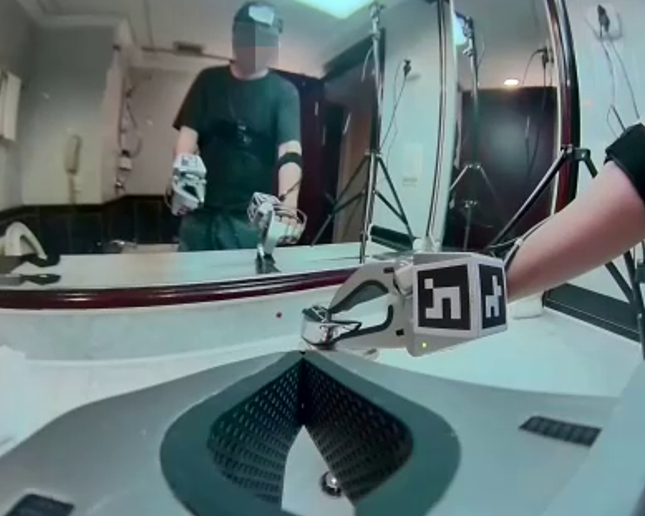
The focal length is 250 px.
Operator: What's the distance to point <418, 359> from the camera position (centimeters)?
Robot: Maybe 45.6 cm.
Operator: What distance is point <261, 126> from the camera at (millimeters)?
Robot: Approximately 872 mm.
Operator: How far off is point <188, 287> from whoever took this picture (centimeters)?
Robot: 36.0 cm.
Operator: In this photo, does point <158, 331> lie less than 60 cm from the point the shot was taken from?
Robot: Yes.
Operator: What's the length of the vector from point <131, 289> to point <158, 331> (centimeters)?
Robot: approx 8.1 cm
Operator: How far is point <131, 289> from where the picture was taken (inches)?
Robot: 12.4 in or so.
